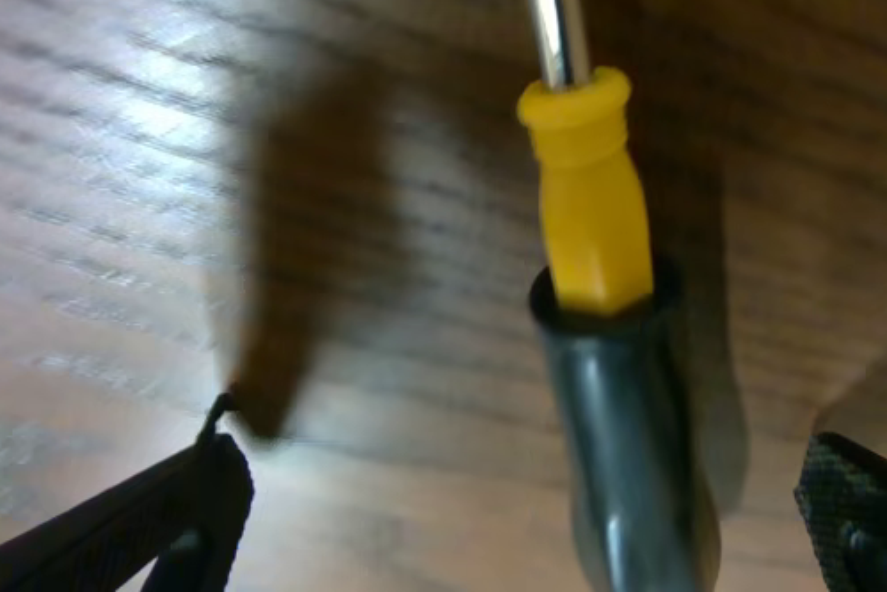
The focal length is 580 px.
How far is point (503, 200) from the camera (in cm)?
7.0
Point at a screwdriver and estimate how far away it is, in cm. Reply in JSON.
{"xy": [605, 297], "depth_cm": 6.2}
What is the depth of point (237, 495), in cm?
9.3
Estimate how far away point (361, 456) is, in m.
0.099
